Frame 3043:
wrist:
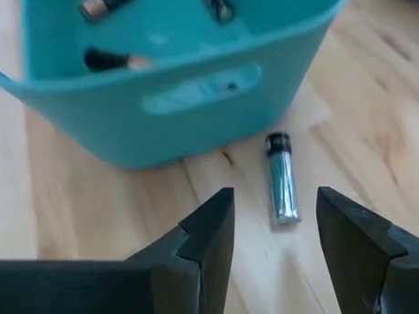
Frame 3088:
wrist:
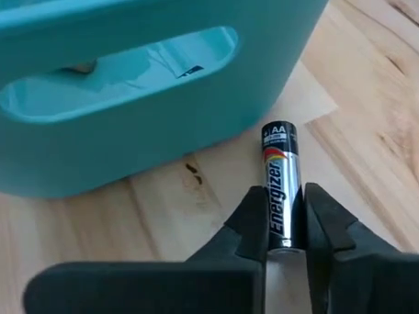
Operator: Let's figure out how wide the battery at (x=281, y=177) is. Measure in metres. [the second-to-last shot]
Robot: 0.012 meters
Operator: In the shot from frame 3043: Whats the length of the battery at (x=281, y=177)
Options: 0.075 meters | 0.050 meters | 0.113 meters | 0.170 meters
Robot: 0.050 meters
